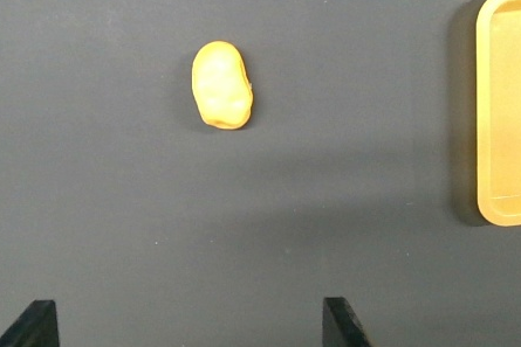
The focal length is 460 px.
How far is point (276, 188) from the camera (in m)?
0.54
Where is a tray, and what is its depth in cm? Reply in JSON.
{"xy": [485, 105], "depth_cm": 48.4}
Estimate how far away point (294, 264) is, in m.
0.55
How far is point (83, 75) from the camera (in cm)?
50.9
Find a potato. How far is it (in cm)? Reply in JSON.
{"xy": [223, 84], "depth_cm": 46.3}
